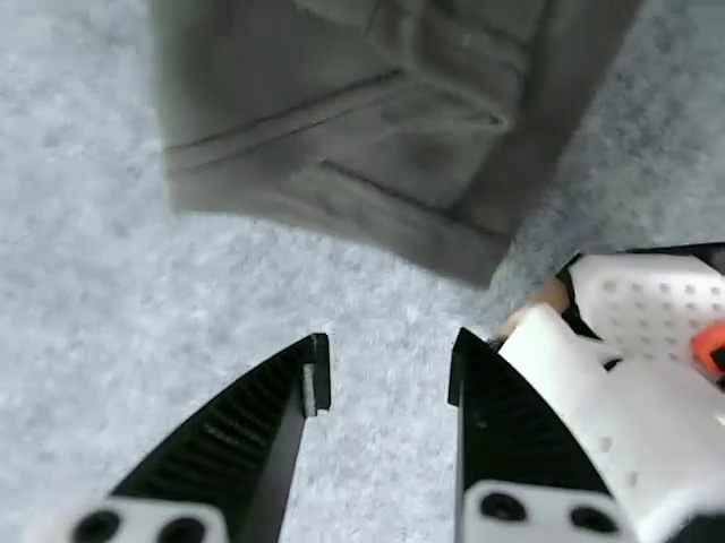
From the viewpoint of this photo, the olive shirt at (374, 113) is 17.0 centimetres away.
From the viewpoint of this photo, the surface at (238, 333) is 19.9 centimetres away.
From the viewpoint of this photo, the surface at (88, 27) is 15.3 centimetres away.
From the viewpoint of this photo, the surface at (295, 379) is 11.7 centimetres away.
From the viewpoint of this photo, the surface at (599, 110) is 17.6 centimetres away.
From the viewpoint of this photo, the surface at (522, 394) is 10.5 centimetres away.
